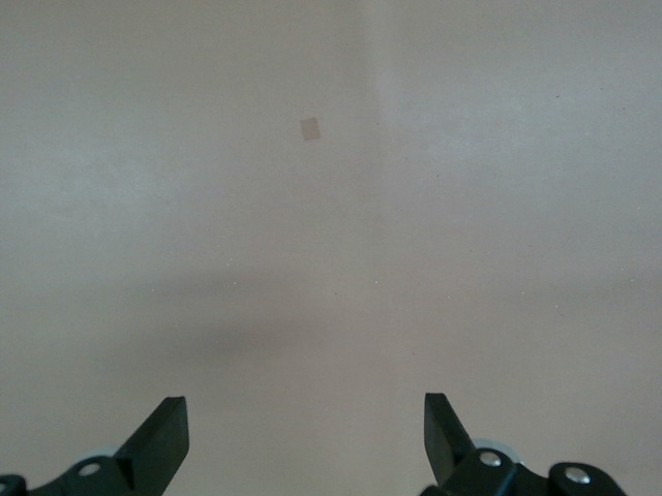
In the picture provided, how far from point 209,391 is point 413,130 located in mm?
504

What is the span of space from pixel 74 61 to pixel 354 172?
0.427 meters

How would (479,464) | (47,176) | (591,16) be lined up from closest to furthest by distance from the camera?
(479,464) < (591,16) < (47,176)

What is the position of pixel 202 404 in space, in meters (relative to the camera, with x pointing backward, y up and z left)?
(-0.638, -0.243, 0.211)

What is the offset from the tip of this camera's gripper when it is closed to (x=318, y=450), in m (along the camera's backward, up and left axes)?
(-0.479, -0.257, 0.016)

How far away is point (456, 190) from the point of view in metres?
0.574

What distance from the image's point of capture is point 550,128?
0.557 meters

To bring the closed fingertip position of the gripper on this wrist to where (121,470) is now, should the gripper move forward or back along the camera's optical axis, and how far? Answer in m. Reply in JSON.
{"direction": "back", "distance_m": 0.055}

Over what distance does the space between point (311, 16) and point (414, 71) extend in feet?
0.523

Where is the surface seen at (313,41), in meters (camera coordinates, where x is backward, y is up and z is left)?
(-0.549, 0.291, 0.028)

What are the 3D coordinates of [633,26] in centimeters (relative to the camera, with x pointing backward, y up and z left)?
(-53.5, 30.3, -40.1)

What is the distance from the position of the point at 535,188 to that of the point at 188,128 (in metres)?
0.504

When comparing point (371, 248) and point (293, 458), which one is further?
point (293, 458)

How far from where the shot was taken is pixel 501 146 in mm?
563

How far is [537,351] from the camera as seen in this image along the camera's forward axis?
60.6cm

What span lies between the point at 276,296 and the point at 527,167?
408mm

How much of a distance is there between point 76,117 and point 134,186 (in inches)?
5.04

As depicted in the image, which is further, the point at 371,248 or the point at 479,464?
the point at 371,248

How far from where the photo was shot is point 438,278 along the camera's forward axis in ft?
1.950

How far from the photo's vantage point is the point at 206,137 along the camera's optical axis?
57.4 cm

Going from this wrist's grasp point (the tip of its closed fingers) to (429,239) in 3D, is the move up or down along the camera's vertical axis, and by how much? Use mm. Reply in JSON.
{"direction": "up", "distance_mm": 82}

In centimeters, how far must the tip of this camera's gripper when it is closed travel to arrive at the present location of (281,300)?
44.8

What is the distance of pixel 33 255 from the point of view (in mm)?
609

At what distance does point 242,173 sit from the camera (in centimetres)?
58.0

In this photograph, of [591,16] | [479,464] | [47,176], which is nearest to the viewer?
[479,464]

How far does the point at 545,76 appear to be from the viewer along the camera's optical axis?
21.54 inches

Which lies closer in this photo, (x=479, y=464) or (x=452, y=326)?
(x=479, y=464)
